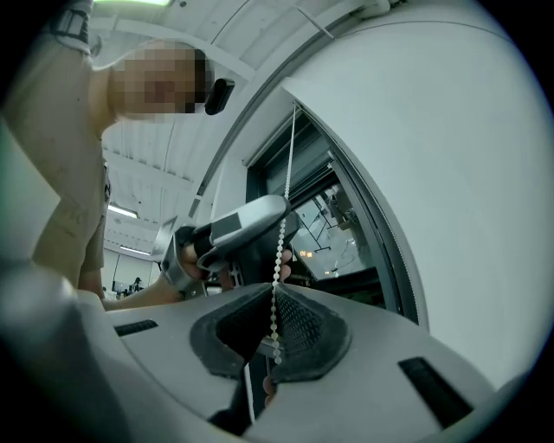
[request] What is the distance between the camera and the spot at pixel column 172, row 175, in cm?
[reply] 171.4 cm.
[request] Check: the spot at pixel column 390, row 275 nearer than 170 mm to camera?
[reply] no
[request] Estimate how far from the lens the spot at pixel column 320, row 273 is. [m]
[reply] The camera is 1.155 m from the spot at pixel column 320, row 273.
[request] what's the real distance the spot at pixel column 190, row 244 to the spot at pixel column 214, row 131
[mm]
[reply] They're about 1690 mm apart.
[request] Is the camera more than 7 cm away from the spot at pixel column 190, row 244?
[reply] yes
